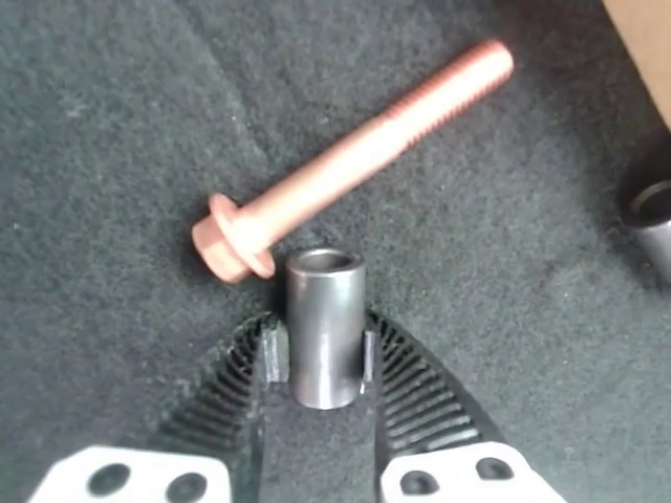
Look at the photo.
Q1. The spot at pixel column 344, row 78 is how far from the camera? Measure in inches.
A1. It's about 5.0 inches away.

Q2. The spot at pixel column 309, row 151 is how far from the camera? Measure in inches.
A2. It's about 5.2 inches away.

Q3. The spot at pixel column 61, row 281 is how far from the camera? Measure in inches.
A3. It's about 5.4 inches away.

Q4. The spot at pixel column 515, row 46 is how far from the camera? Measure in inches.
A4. It's about 5.1 inches away.

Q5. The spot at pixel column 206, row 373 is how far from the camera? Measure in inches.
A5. It's about 3.9 inches away.

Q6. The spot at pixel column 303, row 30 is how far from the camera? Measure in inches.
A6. It's about 4.8 inches away.

